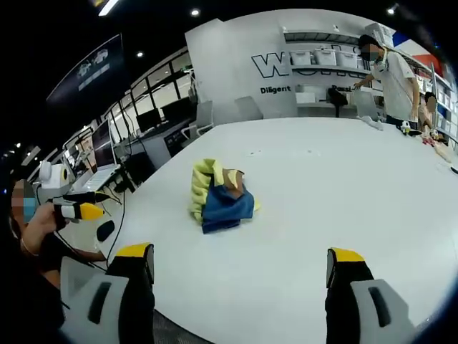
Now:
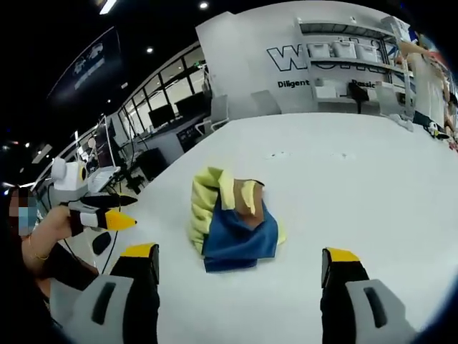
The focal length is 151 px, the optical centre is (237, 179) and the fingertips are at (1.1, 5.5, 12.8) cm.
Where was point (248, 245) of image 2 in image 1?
[233, 208]
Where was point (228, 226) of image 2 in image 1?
[219, 197]
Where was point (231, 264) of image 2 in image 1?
[222, 224]
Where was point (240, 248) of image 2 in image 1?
[228, 210]
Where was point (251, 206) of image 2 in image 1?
[235, 183]
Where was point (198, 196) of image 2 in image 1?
[197, 179]
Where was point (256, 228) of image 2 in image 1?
[238, 198]
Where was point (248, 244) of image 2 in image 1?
[233, 208]
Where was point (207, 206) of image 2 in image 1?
[204, 185]
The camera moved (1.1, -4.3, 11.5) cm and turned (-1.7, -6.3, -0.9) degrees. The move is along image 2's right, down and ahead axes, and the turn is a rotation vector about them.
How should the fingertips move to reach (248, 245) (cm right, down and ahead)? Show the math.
Same point in image 1: (233, 208)
Lens distortion: too large to triangulate
Depth ≈ 20.5 cm
Right of the camera ≈ 1.7 cm
Down from the camera ≈ 9.5 cm
From the fingertips = (right, down, depth) - fingertips = (1.7, 9.5, 20.5) - (1.1, 5.5, 12.8) = (0.6, 4.0, 7.7) cm
Would the fingertips close on that exact spot? no
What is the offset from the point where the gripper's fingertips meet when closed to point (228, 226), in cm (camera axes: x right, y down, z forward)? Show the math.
Same point in image 1: (219, 197)
Lens distortion: small
With the camera's turn undone = (219, 197) rotated by (1.7, 6.3, 0.9) degrees = (235, 192)
Disparity in y = 192 - 226 = -34 px
Pixels from centre = 192 - 179 = 13 px
Depth = (focal length * move down - pixels from centre * move ahead) / disparity = (151 * (-4.3) - 13 * 11.5) / (-34) = (-649.3 - 149.5) / (-34) = -798.8 / (-34) = 23.5 cm
Right of the camera ≈ -1.4 cm
Down from the camera ≈ 7.6 cm
From the fingertips = (right, down, depth) - fingertips = (-1.4, 7.6, 23.5) - (1.1, 5.5, 12.8) = (-2.5, 2.1, 10.7) cm
Would the fingertips close on that exact spot? no
